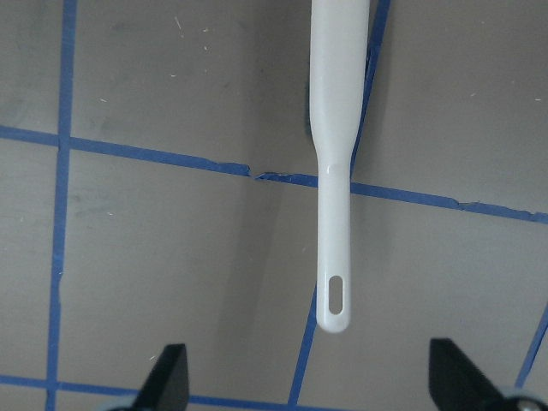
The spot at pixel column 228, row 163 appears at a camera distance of 33.5 centimetres.
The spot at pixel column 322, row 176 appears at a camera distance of 28.6 centimetres.
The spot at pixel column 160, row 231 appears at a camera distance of 34.7 centimetres.
